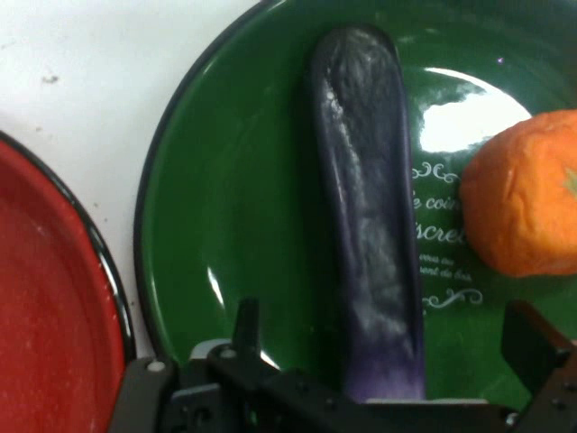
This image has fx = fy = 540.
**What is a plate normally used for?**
A plate is normally used for holding and serving food.

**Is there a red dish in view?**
Yes, at the left.

**Which is farther from the spot the photo was taken from, point 521,29 or the eggplant near 369,207?**
point 521,29

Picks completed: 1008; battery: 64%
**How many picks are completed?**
1008 picks are completed.

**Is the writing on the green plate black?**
No, the writing on the green plate is white.

